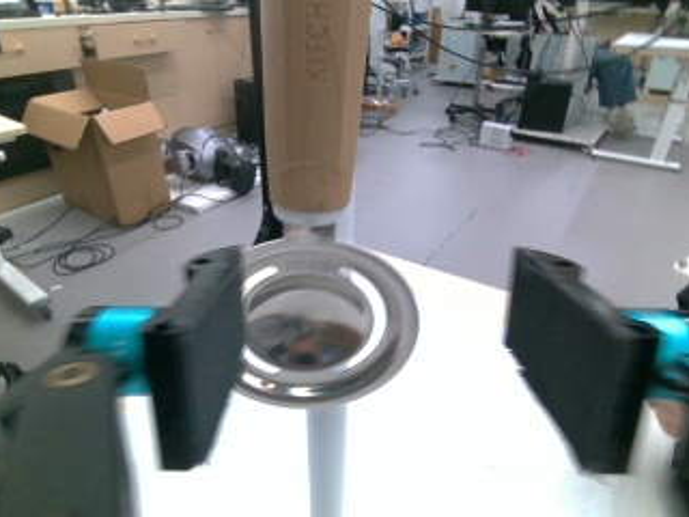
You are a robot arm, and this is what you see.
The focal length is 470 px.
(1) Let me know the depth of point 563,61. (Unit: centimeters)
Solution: 343 centimetres
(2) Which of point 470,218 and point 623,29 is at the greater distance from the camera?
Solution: point 623,29
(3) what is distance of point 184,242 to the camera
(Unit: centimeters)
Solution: 199 centimetres
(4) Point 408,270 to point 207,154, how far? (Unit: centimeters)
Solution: 200 centimetres
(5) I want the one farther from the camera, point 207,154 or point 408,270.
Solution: point 207,154
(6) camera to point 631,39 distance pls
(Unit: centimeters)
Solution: 316 centimetres
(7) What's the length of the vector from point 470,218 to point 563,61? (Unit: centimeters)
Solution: 196 centimetres
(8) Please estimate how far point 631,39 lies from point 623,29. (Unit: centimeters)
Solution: 28 centimetres
